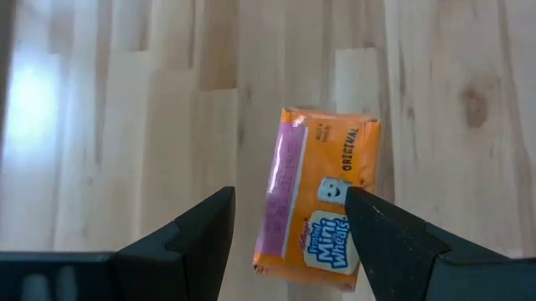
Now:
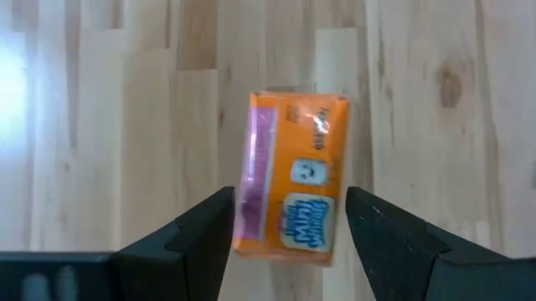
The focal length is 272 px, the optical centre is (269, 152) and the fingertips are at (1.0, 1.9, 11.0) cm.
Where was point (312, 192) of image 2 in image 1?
[337, 211]
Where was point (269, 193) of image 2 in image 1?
[294, 209]
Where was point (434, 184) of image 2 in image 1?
[461, 207]
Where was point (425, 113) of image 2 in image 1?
[450, 133]
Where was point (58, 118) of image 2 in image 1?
[85, 135]
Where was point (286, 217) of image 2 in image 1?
[310, 235]
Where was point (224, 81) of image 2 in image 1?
[244, 100]
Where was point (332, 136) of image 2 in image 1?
[361, 157]
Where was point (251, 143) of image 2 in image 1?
[279, 159]
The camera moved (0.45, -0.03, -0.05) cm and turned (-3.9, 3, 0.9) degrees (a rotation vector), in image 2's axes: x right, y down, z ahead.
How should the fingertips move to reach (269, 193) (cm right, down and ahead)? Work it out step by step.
In image 1: (294, 209)
Lens distortion: small
With the camera's turn undone = (294, 209) rotated by (3.9, -3, -0.9) degrees = (280, 189)
Shift in x = 280 − 269 = 11 px
Pixels from centre = 280 − 269 = 11 px
Depth = (focal length × move right − pixels from centre × move ahead) ÷ shift = (272 × 0.45 − 11 × (-0.05)) ÷ 11 = (122.4 − (-0.55)) ÷ 11 = 122.95 ÷ 11 = 11.2 cm
Right of the camera = (x − centre x) × depth ÷ focal length = (269 − 269) × 11.2 ÷ 272 = 0.0 cm
Down from the camera = (y − centre y) × depth ÷ focal length = (193 − 152) × 11.2 ÷ 272 = 1.7 cm
Offset = (right, down, depth) − fingertips = (0.0, 1.7, 11.2) − (1.0, 1.9, 11.0) = (-1.0, -0.2, 0.2) cm
Between the fingers? yes
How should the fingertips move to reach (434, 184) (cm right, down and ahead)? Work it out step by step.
In image 1: (461, 207)
Lens distortion: small
With the camera's turn undone = (461, 207) rotated by (3.9, -3, -0.9) degrees = (439, 184)
Shift in x = 439 − 434 = 5 px, too small to triangulate
Depth by eye ≈ 22.1 cm
Right of the camera = (x − centre x) × depth ÷ focal length = (434 − 269) × 22.1 ÷ 272 = 13.4 cm
Down from the camera = (y − centre y) × depth ÷ focal length = (184 − 152) × 22.1 ÷ 272 = 2.6 cm
Offset = (right, down, depth) − fingertips = (13.4, 2.6, 22.1) − (1.0, 1.9, 11.0) = (12.4, 0.7, 11.1) cm
Between the fingers? no
